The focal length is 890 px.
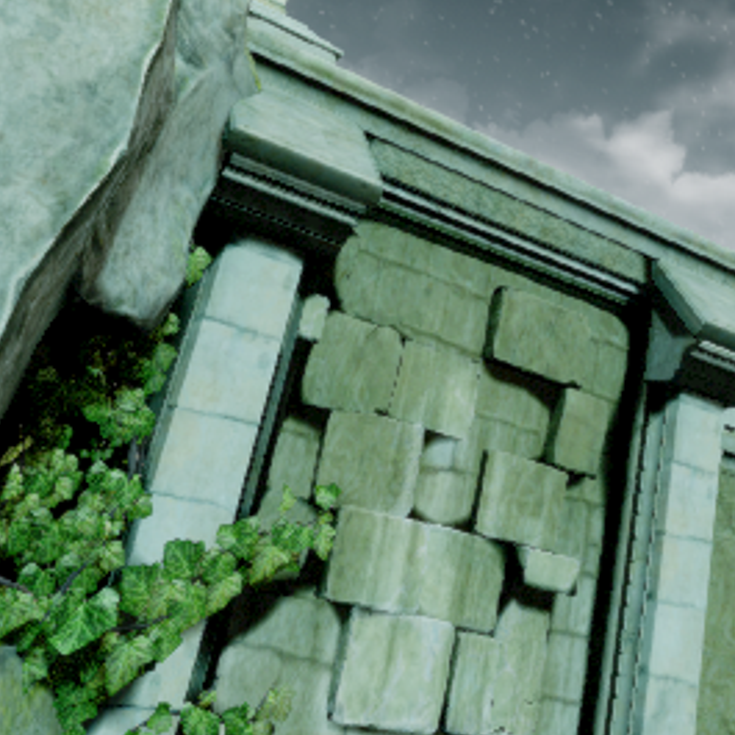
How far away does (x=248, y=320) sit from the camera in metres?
4.99

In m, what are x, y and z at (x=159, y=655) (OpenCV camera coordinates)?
(-0.96, 1.30, 4.63)

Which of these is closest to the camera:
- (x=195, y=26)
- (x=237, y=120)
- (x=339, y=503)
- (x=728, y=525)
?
(x=195, y=26)

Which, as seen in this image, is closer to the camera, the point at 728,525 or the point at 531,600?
the point at 531,600

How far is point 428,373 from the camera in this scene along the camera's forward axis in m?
5.92

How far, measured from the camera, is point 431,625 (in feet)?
19.1

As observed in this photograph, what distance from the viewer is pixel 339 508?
18.3 ft

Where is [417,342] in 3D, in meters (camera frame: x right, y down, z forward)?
(0.35, -0.21, 5.91)

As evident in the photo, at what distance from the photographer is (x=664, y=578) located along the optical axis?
20.6 feet

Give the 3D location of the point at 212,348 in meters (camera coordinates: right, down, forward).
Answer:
(-0.82, -0.15, 4.90)

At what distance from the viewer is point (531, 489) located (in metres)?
6.13

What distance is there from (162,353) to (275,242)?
0.91 m

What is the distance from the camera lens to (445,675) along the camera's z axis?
230 inches

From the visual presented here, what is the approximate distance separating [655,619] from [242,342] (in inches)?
134

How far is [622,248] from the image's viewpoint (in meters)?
6.48

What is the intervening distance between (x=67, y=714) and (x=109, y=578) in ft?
1.91

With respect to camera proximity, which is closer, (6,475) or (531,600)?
(6,475)

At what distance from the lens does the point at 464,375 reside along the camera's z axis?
6048 millimetres

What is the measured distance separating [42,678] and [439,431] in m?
2.63

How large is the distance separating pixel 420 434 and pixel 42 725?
2.55m

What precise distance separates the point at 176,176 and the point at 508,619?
3.62 m

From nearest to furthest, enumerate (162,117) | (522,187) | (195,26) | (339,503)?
1. (162,117)
2. (195,26)
3. (339,503)
4. (522,187)

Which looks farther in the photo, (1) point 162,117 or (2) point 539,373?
(2) point 539,373
